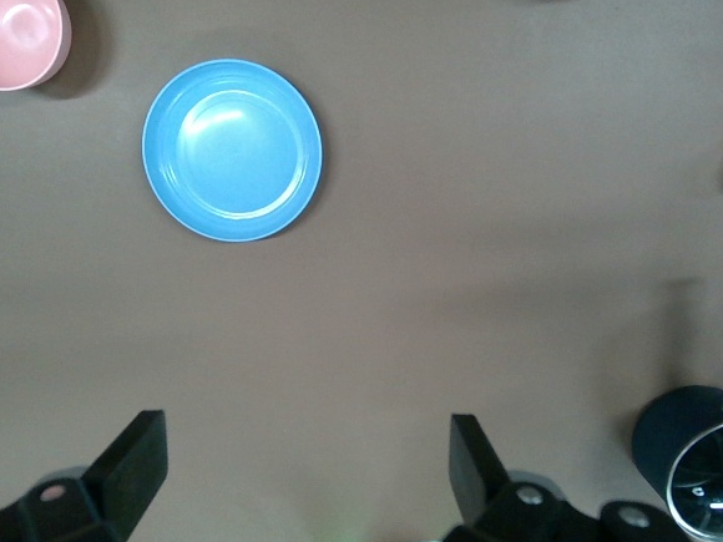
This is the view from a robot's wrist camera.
> Say whether the blue plate at (232, 142) is left of the gripper.
yes
> how far ahead along the gripper direction is the blue plate at (232, 142)
40.3 centimeters
> In the wrist cam, what up/down offset separates the end effector's pointing axis from the blue plate at (232, 142)?
up: 13.6 centimeters
